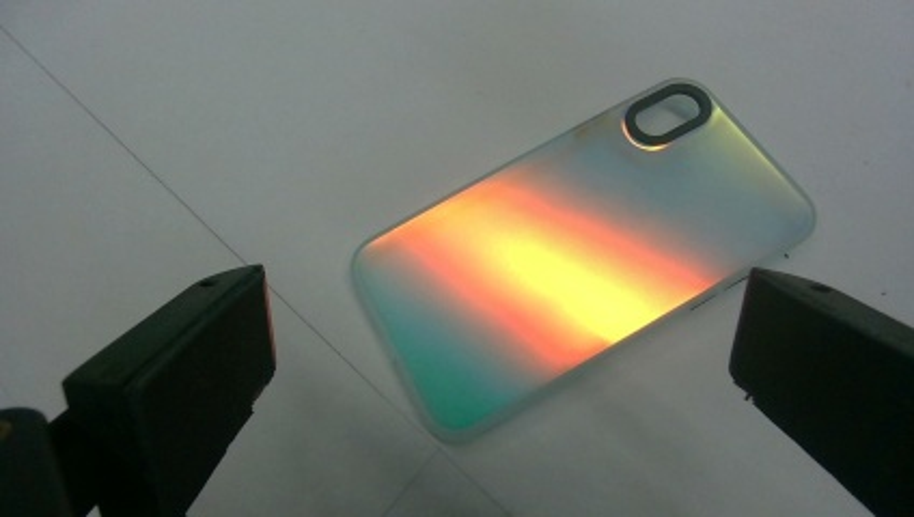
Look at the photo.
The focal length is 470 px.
Q1. The iridescent phone case: how wide? Round it.
A1. Roughly 3 in.

Q2. length the iridescent phone case please
Round it.
A2. I make the iridescent phone case about 6 in.

